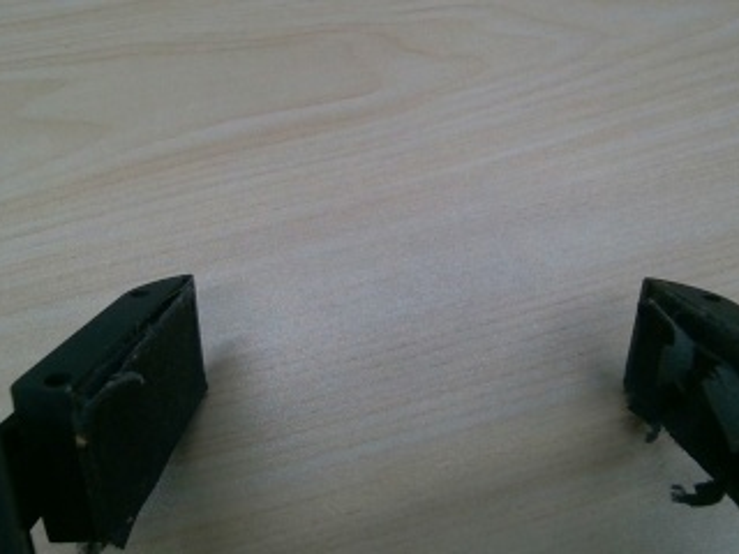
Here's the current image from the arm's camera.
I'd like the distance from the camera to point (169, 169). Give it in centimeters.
Approx. 12.6 centimeters.

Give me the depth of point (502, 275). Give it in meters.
Approx. 0.111 meters.

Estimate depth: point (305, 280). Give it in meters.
Approx. 0.112 meters.

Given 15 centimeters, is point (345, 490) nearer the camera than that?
Yes.

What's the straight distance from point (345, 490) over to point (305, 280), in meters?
Approx. 0.044 meters.

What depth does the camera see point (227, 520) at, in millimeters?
Approx. 90 millimeters.

